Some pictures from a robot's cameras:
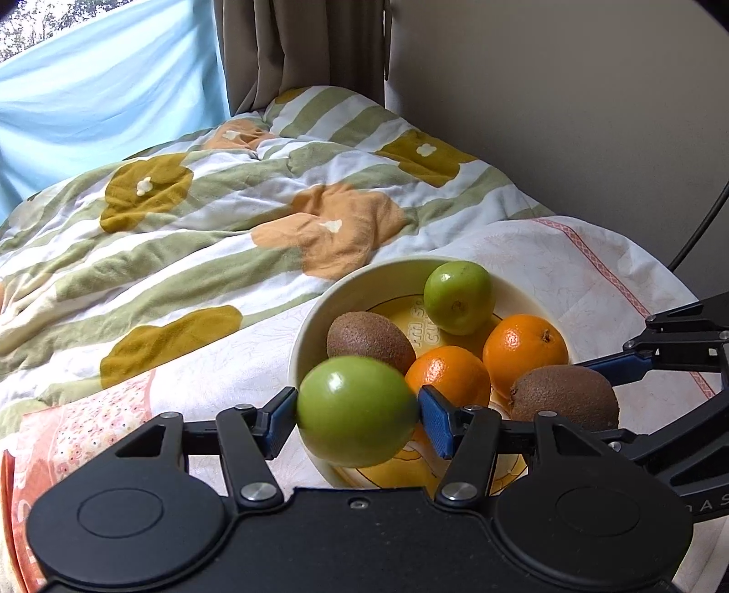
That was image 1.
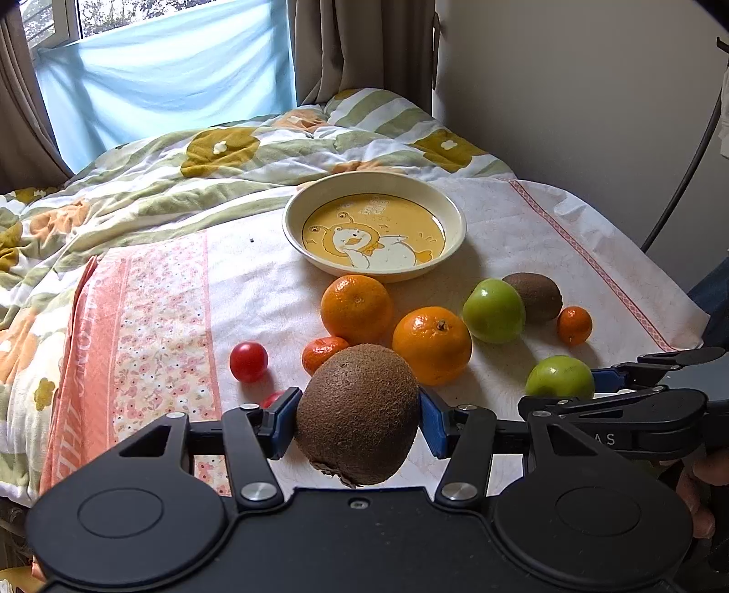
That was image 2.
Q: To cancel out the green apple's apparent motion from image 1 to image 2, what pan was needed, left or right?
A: Right.
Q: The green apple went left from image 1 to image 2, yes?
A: No.
